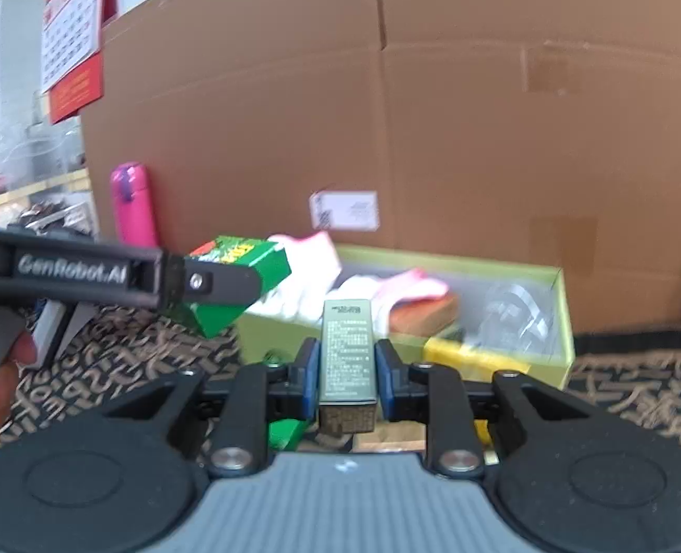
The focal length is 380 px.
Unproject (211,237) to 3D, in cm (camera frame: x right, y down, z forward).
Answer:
(-18.9, -5.6, 54.7)

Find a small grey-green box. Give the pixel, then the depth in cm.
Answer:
[348,350], 13.6 cm

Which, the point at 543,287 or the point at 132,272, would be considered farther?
the point at 543,287

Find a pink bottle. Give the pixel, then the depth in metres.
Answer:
(133, 206), 0.541 metres

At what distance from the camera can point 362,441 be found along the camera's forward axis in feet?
0.825

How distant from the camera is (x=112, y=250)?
3.97 inches

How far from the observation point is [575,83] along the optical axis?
26.6 cm

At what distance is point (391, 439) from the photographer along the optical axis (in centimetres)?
25.2

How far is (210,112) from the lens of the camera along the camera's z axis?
1.496ft

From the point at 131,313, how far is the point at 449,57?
1.695 feet

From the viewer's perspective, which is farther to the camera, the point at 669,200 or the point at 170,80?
the point at 170,80

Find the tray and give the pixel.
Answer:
(561, 311)

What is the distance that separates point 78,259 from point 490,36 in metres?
0.351

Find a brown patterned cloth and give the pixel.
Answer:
(668,410)

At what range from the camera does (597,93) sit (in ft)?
0.853

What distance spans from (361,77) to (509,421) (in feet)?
1.188

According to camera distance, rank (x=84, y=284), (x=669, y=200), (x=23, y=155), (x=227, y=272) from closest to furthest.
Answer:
(x=84, y=284) < (x=227, y=272) < (x=669, y=200) < (x=23, y=155)

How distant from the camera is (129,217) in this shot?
546 mm

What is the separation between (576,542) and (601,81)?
1.181 ft

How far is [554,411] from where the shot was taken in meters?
0.074

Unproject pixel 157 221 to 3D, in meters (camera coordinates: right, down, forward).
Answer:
(-0.307, -0.088, 0.598)
